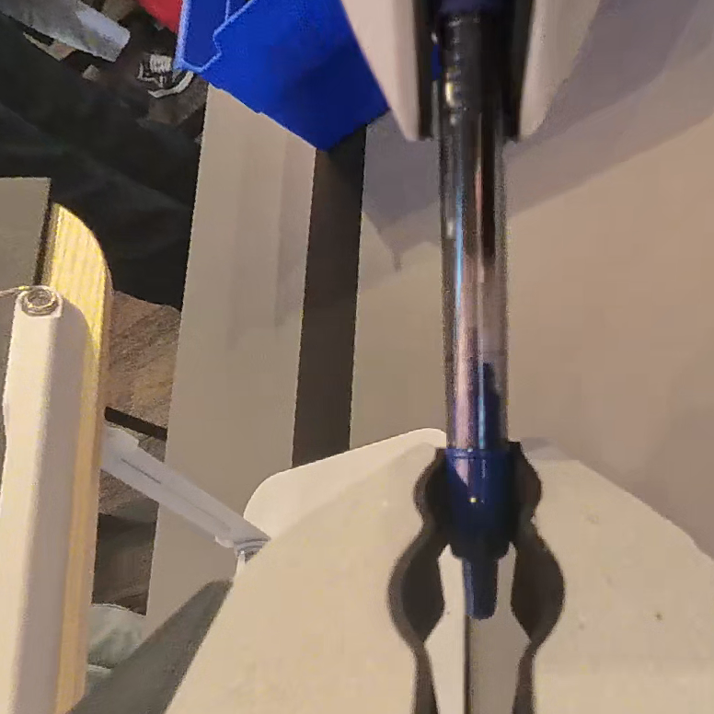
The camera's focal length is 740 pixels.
depth reading for the point at 575,140:
38.4 centimeters
the point at 212,228 range from camera:
62.4 centimeters
the point at 181,350 depth (from camera):
59.1 centimeters
the point at 657,79 camera range:
36.2 centimeters
the point at 328,688 depth from viewpoint:
7.4 centimeters
est. distance the point at 657,79 to the point at 181,350:
37.4 centimeters
